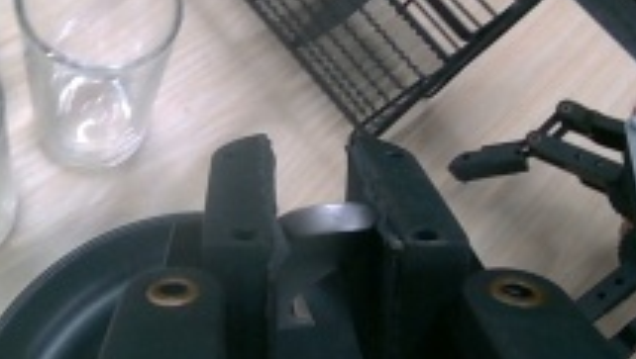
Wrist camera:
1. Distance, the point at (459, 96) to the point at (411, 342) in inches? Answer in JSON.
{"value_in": 13.8}
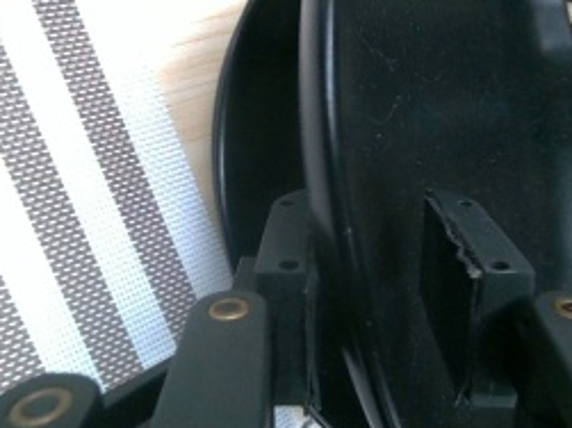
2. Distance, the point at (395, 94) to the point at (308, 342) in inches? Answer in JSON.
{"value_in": 3.5}
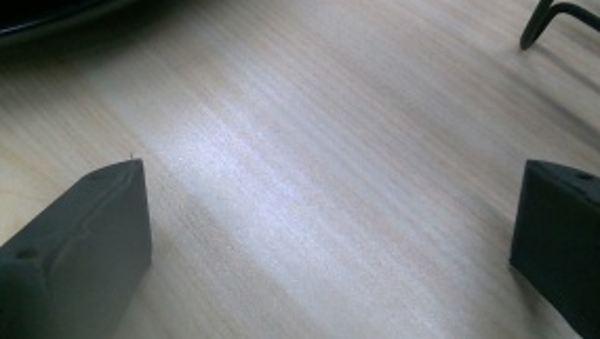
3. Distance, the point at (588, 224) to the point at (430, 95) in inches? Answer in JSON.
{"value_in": 2.3}
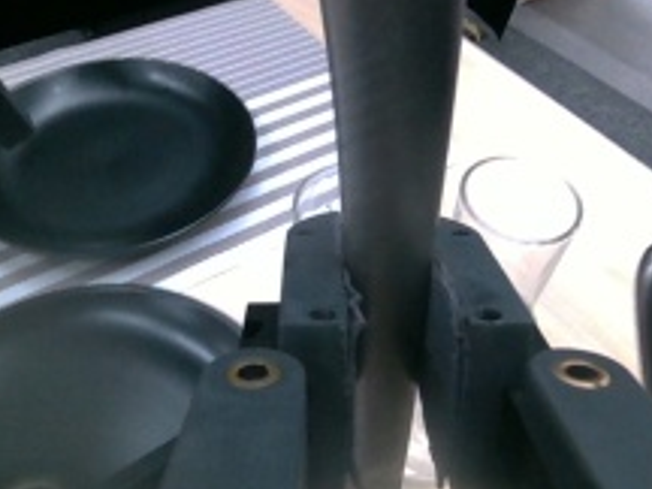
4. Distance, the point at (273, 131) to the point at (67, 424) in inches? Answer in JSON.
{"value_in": 10.9}
